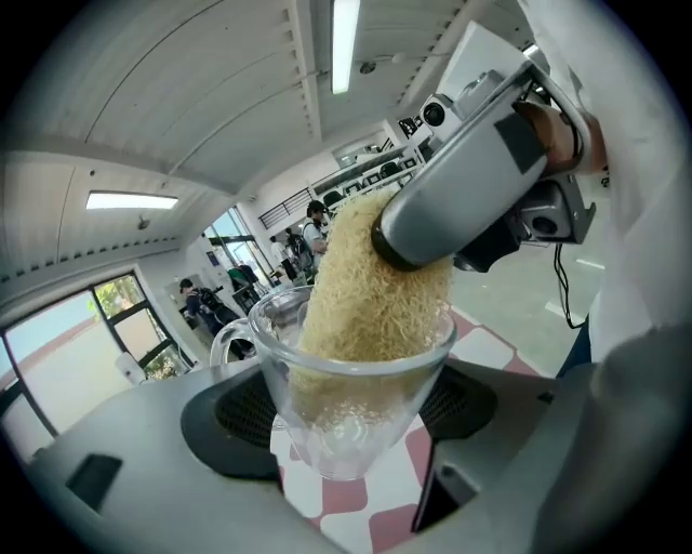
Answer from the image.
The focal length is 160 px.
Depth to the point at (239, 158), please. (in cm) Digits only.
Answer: 198.9
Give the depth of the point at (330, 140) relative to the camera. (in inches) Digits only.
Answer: 101.6
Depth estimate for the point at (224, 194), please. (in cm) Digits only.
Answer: 232.6
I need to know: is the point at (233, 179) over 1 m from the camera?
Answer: Yep.
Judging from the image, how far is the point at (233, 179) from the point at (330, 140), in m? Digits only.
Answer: 1.975
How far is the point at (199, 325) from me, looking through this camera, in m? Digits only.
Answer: 2.228
